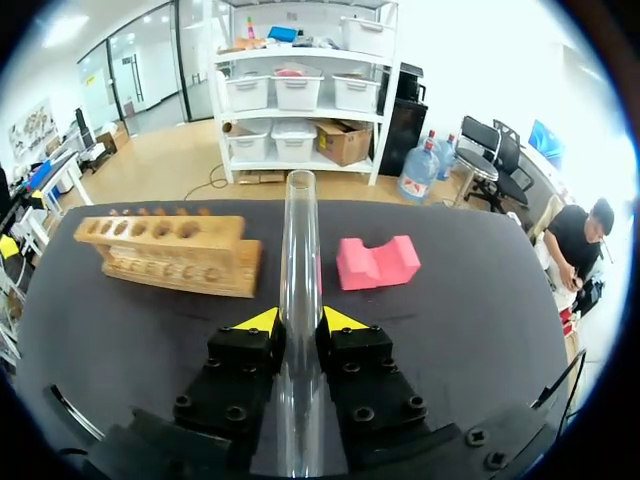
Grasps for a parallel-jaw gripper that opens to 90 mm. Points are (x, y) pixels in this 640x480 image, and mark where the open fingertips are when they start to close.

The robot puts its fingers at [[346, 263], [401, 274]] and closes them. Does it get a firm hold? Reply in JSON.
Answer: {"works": false, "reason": "too_narrow"}

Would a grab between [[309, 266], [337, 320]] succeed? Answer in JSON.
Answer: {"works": false, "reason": "misses"}

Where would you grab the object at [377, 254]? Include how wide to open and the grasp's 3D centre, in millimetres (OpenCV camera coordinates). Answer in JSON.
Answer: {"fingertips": [[368, 245], [382, 293]], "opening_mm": 64, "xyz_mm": [77, 40, 228]}

